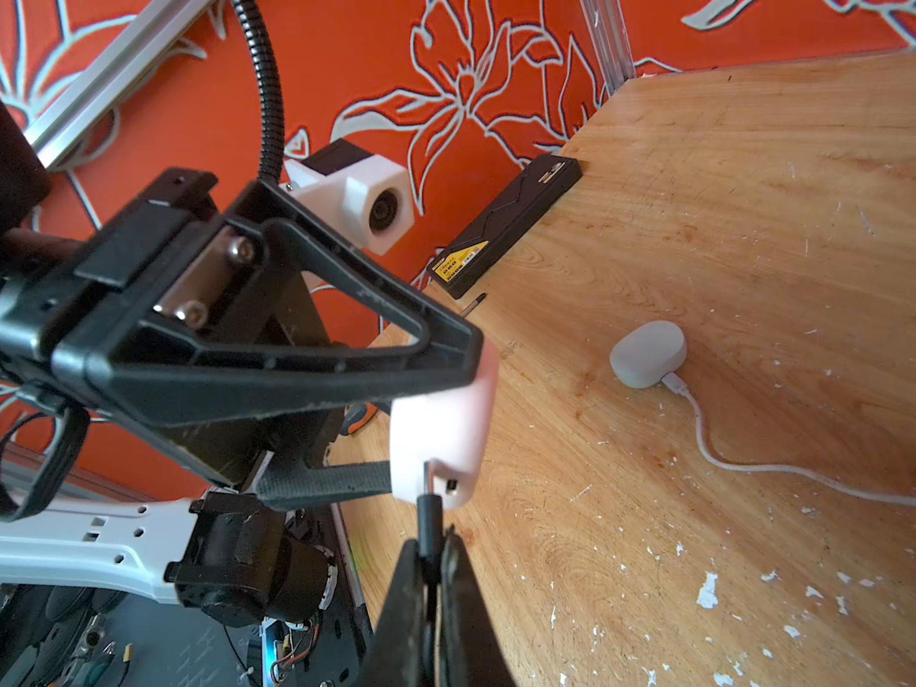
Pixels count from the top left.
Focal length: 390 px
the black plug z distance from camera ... 9 centimetres
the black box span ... 25 centimetres
